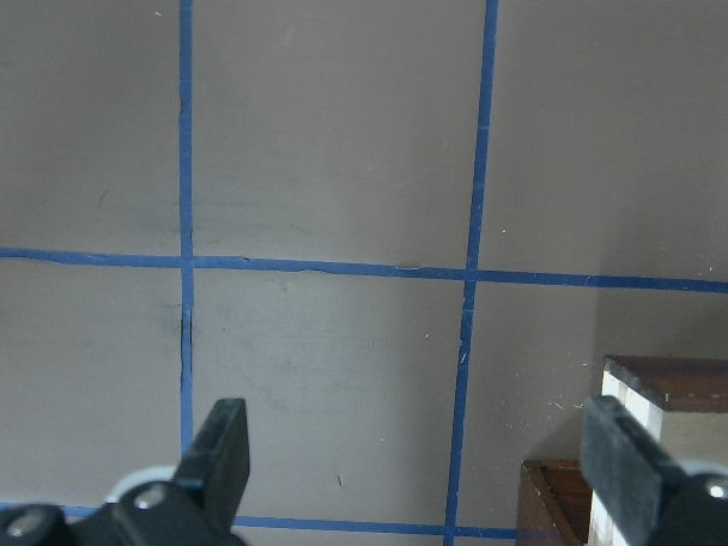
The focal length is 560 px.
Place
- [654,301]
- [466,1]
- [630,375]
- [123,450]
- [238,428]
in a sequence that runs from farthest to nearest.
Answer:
[123,450]
[654,301]
[466,1]
[630,375]
[238,428]

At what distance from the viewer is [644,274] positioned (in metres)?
0.469

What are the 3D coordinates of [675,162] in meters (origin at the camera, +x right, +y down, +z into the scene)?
(0.256, -0.091, 0.453)

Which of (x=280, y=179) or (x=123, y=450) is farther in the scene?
(x=123, y=450)

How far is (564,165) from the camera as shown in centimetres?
45.6

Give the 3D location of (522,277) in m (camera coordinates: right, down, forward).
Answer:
(0.134, 0.004, 0.472)

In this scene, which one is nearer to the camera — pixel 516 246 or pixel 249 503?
pixel 516 246

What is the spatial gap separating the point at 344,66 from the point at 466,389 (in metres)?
0.290

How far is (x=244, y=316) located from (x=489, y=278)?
8.29 inches

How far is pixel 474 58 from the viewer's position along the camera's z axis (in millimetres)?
443

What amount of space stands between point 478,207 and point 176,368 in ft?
0.962

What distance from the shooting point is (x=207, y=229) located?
18.51 inches

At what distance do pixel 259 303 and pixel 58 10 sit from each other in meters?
0.282

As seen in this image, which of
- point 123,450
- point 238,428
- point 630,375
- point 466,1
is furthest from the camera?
point 123,450

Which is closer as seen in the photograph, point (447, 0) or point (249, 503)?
point (447, 0)

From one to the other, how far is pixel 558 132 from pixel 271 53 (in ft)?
0.787

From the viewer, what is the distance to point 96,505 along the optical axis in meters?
0.514

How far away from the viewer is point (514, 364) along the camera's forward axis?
48.4 cm

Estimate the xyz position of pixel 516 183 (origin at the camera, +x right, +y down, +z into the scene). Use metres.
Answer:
(0.126, -0.074, 0.459)

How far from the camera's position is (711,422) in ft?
1.164

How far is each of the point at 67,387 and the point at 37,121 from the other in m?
0.227

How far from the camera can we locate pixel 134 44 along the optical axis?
44.6 cm

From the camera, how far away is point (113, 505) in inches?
3.88
